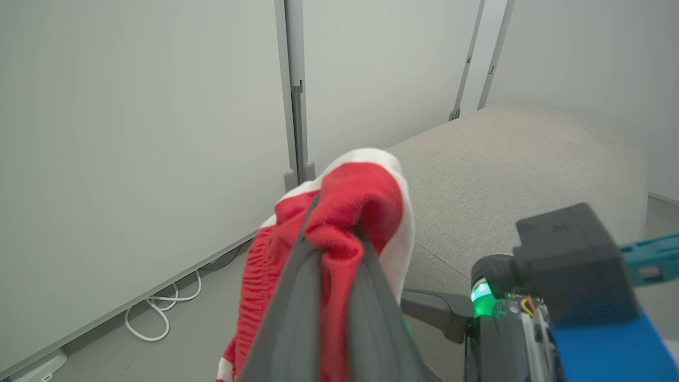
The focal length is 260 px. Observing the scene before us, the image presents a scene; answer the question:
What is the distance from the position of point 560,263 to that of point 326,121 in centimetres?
78.6

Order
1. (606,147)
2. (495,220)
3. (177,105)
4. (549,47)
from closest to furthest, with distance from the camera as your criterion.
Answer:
(495,220) → (177,105) → (606,147) → (549,47)

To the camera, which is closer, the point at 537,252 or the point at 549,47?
the point at 537,252

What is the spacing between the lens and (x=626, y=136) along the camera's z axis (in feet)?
2.623

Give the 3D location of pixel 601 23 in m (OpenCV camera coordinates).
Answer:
(0.973, -0.596, 0.899)

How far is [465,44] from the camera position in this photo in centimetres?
123.1

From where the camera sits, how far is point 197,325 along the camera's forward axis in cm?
63.2

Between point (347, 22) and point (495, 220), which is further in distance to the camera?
point (347, 22)

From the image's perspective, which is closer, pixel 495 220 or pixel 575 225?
pixel 575 225

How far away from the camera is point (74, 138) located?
42.3 cm

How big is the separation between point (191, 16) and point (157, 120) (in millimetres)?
210

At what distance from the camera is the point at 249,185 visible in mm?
722

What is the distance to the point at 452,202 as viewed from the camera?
18.44 inches

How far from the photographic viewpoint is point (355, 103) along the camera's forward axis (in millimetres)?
887

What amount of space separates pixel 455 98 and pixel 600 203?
108.2 centimetres

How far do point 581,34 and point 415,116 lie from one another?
2.288ft

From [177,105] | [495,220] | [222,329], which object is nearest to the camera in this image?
[495,220]

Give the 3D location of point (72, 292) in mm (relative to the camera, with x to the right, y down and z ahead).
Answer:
(-556, 227, 506)

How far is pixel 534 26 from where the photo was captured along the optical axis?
1.068 meters

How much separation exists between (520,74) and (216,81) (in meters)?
1.312

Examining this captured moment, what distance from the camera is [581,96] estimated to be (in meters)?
1.024

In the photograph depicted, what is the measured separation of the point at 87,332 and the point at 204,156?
536 mm

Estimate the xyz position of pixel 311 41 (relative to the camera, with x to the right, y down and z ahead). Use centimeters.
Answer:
(-7.4, -37.4, 67.3)
